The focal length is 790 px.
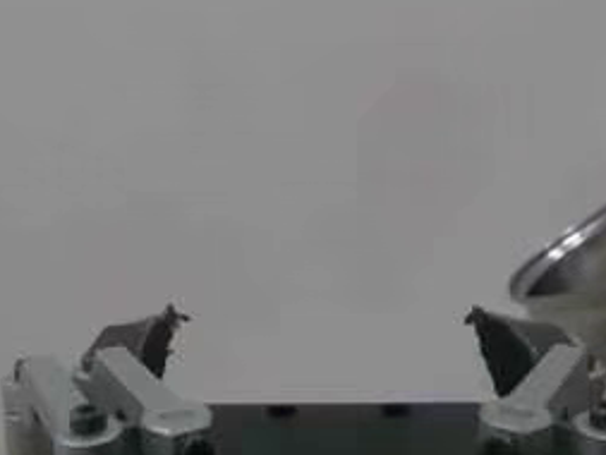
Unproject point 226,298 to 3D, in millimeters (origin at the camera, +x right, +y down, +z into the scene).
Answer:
(-68, 61, 707)

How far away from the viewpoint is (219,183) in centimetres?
70.8

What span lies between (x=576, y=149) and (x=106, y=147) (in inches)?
17.20

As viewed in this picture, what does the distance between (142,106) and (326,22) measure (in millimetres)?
188

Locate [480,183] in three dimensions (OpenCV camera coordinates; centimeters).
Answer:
(16.4, -4.2, 73.6)

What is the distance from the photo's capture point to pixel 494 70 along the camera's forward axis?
74.3 cm

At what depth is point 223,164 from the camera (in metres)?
0.709

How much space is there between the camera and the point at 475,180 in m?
0.735

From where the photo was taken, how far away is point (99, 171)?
69.5cm

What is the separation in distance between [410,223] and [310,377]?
164mm

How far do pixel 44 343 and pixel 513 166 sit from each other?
451 millimetres

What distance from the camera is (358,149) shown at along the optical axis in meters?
0.724

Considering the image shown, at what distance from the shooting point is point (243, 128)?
712 millimetres

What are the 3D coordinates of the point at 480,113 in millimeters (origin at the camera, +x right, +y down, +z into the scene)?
(166, -108, 740)

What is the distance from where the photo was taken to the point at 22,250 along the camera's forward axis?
685mm

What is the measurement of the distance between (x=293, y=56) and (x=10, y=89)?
25.6 cm

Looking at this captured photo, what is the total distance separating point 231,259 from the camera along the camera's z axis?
708 mm

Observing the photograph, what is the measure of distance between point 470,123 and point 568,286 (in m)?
0.260
